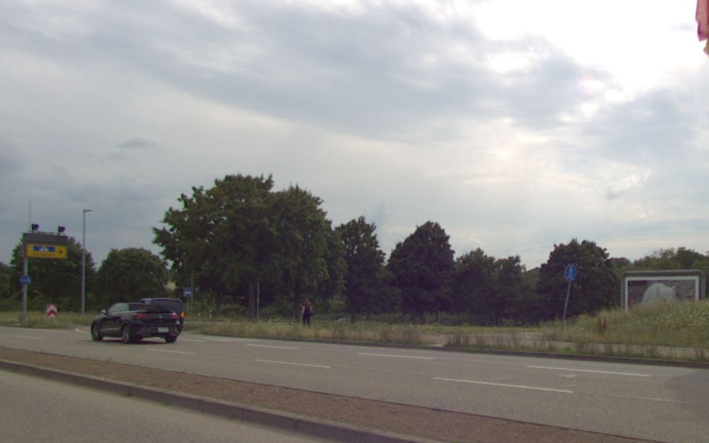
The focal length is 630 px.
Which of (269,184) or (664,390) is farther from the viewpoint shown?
(269,184)

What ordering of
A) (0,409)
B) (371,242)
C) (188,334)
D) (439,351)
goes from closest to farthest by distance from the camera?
(0,409)
(439,351)
(188,334)
(371,242)

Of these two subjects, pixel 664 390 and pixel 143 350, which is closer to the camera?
pixel 664 390

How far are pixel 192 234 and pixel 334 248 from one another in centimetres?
1716

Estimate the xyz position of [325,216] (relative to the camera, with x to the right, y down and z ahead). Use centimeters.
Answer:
(-253, -37, 5733)

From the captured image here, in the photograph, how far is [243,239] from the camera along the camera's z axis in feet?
171

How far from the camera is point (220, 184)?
5674 centimetres

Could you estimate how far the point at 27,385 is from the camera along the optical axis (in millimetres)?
11942

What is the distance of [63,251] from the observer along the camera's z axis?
147 ft

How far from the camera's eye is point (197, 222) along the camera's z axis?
51784 millimetres

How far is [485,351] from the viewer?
1969 cm

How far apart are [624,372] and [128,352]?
50.8 ft

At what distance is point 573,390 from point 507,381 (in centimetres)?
173

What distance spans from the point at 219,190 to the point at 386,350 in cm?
3569

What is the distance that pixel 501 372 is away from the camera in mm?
13658

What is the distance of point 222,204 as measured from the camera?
52228 millimetres

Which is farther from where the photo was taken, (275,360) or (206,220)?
(206,220)

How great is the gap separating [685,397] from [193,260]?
46.5m

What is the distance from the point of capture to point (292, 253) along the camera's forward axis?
55.1 m

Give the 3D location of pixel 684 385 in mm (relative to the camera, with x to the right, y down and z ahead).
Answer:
(6212, 2988, 11096)

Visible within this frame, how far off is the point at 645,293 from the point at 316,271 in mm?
30244

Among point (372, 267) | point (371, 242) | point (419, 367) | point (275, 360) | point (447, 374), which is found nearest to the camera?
point (447, 374)

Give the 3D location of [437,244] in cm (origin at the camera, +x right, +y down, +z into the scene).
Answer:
(1049, 279, 7924)
